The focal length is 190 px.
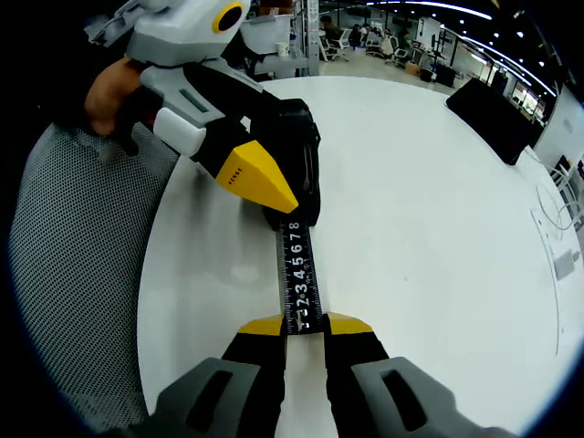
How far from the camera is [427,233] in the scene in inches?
5.87

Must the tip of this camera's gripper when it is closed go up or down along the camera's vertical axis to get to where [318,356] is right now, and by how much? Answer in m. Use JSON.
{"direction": "down", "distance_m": 0.026}

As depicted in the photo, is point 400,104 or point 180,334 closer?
point 180,334

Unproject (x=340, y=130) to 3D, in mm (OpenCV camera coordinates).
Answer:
(54, -123, 232)

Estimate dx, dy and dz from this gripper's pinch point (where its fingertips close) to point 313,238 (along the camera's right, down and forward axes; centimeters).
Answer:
(0.7, -5.0, 2.9)

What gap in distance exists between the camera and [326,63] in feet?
9.04

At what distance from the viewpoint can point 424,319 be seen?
112 mm

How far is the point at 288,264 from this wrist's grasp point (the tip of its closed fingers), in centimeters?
3.7

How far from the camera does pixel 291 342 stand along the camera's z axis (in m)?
0.11

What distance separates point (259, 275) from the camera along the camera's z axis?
0.14 meters

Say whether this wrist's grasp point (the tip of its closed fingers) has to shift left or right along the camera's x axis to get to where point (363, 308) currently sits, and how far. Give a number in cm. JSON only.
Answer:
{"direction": "right", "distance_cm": 4.1}

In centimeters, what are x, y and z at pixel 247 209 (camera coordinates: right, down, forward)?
(-4.8, -1.4, 17.3)

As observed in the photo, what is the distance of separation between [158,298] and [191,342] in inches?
2.06

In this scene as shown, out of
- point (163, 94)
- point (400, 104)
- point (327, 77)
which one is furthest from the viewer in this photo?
point (327, 77)

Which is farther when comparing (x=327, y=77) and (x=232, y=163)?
(x=327, y=77)

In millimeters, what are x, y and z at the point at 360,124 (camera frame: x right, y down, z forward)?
(87, -142, 240)

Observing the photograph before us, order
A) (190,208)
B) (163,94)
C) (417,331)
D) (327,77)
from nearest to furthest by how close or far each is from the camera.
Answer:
(163,94) < (417,331) < (190,208) < (327,77)

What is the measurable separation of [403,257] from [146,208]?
0.29 m

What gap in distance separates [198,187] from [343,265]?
0.17 metres

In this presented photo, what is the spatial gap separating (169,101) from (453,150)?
345 mm

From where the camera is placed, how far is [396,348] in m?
0.10

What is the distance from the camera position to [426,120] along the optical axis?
25.8cm

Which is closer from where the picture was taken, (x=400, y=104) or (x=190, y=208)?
(x=190, y=208)

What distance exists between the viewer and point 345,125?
0.782ft

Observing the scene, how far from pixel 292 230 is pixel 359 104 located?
0.901 ft

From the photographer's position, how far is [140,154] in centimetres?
18.6

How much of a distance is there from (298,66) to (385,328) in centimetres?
101.7
